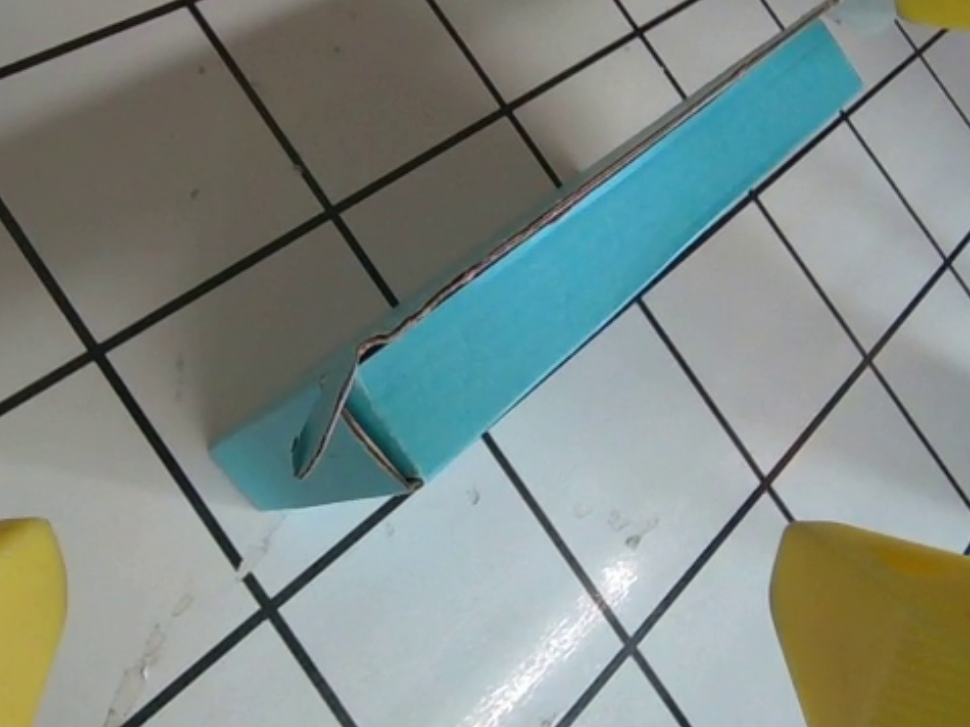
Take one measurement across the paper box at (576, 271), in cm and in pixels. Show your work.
Actual size ~ 23.0 cm
Endpoints: (260, 506), (850, 68)
Size in pixels = sqrt((850 - 260)**2 + (506 - 68)**2) = 735 px
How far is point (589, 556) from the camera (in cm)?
31.0
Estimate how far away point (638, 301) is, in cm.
35.5
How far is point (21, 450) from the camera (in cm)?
24.6
